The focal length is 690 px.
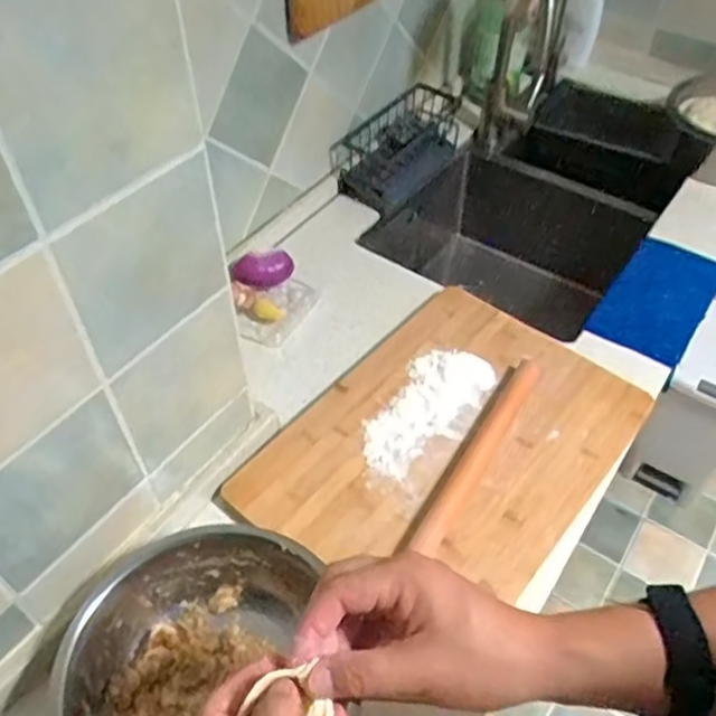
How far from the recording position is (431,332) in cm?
91.6

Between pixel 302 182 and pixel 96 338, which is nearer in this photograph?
pixel 96 338

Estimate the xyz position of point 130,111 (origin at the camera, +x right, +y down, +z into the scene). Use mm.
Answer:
(-152, -165, 459)

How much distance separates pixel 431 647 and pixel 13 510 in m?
0.366

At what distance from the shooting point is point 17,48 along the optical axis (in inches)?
15.08

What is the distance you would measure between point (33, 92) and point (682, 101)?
119.4 centimetres

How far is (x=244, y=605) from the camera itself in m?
0.693

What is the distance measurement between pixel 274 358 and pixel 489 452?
1.015 ft

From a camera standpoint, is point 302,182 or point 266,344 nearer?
point 266,344

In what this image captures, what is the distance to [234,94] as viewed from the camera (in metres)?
0.895

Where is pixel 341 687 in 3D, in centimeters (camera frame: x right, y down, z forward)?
(-0.9, 18.3, 38.1)

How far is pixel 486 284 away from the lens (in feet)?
4.459

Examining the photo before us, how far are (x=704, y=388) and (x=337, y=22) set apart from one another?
974 mm

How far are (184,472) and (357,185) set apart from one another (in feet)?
2.027

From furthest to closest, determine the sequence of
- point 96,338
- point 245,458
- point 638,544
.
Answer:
point 638,544, point 245,458, point 96,338

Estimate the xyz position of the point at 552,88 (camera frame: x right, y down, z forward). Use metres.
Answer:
(0.423, -0.586, 1.493)

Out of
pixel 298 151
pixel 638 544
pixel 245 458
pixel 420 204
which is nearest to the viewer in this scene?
pixel 245 458

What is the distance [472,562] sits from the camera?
0.715 m

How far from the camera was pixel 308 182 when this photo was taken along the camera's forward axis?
111.0cm

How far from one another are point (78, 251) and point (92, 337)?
77 mm

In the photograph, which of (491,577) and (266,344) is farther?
(266,344)

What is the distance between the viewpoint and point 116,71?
438mm

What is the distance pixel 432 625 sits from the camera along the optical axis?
1.244 feet
